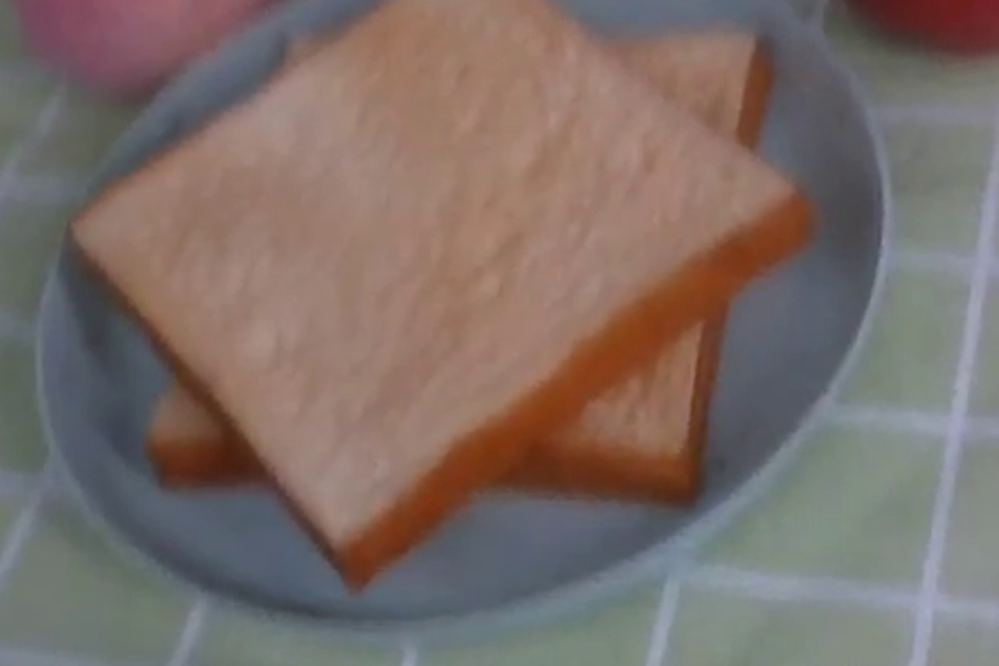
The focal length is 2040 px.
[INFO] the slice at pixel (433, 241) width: 113 millimeters
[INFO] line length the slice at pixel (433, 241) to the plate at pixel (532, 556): 67 millimeters
